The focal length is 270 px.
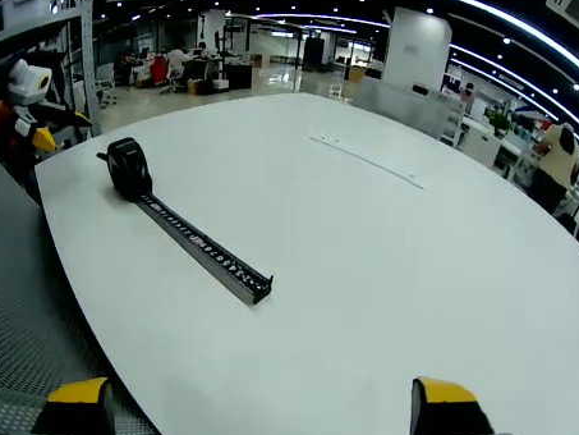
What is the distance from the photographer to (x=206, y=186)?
1.349ft

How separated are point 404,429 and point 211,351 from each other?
18.4 cm

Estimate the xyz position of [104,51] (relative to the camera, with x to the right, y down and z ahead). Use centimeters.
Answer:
(-401.7, -405.5, 425.8)

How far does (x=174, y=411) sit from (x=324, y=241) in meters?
0.26

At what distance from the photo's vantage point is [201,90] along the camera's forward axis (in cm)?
417.5

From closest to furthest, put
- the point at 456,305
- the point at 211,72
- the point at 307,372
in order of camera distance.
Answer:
the point at 307,372
the point at 456,305
the point at 211,72

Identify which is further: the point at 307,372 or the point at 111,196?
the point at 111,196

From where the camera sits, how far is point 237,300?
249 mm

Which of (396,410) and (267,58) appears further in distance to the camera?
(267,58)

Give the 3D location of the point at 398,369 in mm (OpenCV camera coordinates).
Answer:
(105, 136, 209)

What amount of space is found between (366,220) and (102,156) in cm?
54.0

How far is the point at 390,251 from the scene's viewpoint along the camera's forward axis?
34.3 cm

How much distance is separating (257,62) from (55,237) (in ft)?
20.95

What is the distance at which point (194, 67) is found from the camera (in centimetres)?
419.6

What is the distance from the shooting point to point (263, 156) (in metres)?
0.52

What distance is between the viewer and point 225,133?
0.62 m

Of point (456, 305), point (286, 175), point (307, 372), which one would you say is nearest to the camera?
point (307, 372)

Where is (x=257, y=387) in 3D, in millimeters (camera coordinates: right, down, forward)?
(-23, 133, 182)

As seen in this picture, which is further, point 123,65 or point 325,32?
point 325,32

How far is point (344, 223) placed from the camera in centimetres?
37.7

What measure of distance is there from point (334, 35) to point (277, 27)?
1318mm

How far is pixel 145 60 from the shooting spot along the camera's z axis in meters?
4.46

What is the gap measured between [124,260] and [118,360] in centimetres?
12.6
